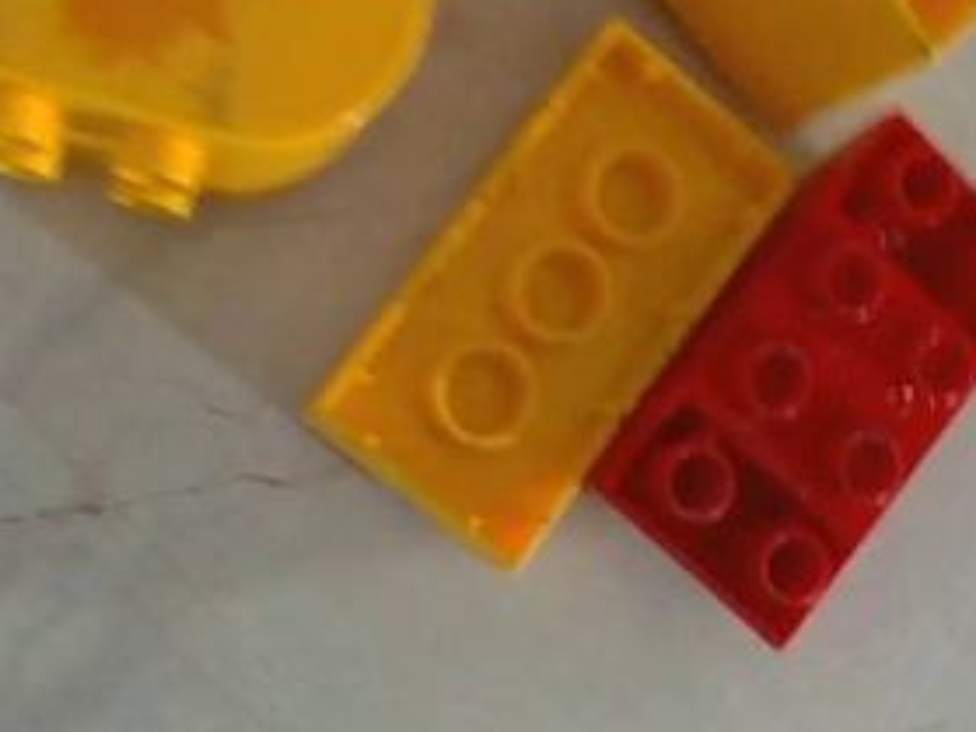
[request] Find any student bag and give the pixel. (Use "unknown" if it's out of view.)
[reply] unknown
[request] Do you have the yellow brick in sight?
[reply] Yes.
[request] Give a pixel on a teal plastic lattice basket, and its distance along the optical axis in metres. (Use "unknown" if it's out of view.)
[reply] unknown
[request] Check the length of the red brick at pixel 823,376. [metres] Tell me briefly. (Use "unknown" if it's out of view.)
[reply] It comes to about 0.060m.
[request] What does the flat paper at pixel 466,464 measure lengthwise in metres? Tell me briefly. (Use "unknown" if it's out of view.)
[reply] unknown
